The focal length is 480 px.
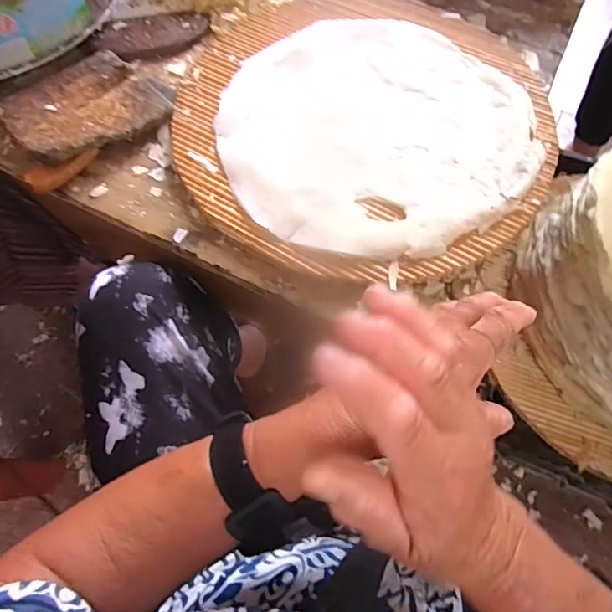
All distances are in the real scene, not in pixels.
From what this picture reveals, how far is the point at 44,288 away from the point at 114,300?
292 mm

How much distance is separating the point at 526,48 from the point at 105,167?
53.8 cm

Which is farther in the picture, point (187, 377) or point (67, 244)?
point (67, 244)

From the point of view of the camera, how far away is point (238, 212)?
47.1 cm

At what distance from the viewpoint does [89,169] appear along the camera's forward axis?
51.2 cm

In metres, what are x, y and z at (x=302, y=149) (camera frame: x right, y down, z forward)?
(-0.003, -0.170, 0.496)

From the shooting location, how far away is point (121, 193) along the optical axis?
1.645 feet

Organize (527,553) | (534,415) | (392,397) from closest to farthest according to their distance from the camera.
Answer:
(392,397) < (527,553) < (534,415)

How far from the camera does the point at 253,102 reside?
52.5cm

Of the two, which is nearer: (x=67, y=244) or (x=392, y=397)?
(x=392, y=397)

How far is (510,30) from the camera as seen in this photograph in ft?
1.94

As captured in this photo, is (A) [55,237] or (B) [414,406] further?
(A) [55,237]

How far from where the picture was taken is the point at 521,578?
0.25 m

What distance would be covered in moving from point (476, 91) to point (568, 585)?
1.571 feet

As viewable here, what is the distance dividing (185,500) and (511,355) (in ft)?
1.49

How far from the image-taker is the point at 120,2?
61.8cm

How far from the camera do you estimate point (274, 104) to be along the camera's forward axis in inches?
20.61

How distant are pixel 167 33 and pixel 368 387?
59.0 cm

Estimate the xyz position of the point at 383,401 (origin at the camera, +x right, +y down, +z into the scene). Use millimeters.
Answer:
(32, 37, 196)

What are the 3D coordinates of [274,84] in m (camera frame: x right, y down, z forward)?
(-0.037, -0.262, 0.536)

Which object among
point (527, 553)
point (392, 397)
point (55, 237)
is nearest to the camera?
point (392, 397)

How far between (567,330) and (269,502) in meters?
0.40

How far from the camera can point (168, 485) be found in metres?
0.29
